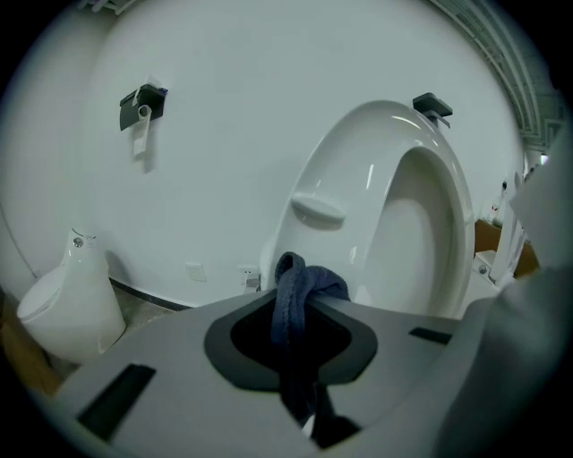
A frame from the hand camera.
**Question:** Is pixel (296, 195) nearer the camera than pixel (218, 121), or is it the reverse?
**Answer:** Pixel (296, 195).

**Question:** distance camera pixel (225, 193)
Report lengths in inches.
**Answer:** Approximately 16.2 in.

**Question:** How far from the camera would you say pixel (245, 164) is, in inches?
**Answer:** Approximately 15.1 in.

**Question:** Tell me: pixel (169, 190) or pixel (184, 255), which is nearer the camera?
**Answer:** Pixel (169, 190).

